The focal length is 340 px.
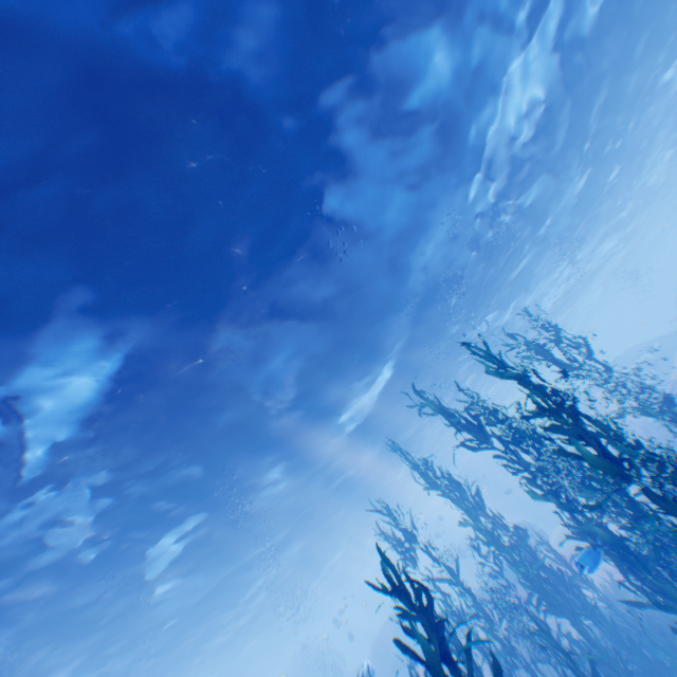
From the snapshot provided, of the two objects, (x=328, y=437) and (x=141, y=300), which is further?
(x=328, y=437)

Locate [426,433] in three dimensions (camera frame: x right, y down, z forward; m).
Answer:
(7.61, 8.15, 29.16)

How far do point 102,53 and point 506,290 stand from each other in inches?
841

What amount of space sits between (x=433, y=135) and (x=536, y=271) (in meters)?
16.6

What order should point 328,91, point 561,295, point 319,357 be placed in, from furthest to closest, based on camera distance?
point 561,295 → point 319,357 → point 328,91

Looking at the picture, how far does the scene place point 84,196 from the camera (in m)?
5.77

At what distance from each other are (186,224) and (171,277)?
4.06 feet

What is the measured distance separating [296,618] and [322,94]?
52395 mm

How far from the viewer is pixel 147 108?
563 cm

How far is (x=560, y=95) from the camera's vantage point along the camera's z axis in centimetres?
1273

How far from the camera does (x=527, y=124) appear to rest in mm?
12484

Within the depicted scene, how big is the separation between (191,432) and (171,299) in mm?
4951

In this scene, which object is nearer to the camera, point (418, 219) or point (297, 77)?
point (297, 77)

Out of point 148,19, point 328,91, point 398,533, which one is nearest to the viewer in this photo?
point 148,19

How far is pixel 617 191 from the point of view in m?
23.6

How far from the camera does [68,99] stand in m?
5.02

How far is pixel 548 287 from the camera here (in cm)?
2661

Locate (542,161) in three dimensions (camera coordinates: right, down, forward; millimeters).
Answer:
(8854, -7704, 14719)

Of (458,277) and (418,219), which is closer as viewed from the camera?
(418,219)

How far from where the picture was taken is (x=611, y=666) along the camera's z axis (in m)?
8.09

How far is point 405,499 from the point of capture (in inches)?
1620

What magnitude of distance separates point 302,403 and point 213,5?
1167 centimetres

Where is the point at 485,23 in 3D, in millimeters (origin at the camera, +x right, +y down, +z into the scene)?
(3811, -8186, 8805)
